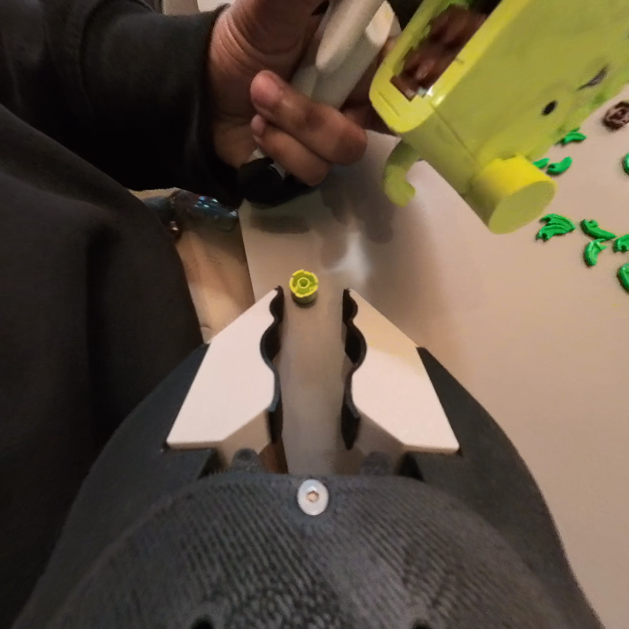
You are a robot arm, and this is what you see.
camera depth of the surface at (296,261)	16.4 cm.
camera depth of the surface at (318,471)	13.2 cm.
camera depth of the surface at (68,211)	12.8 cm.
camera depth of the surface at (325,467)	13.3 cm.
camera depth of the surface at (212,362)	8.6 cm.
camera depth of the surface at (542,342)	14.5 cm.
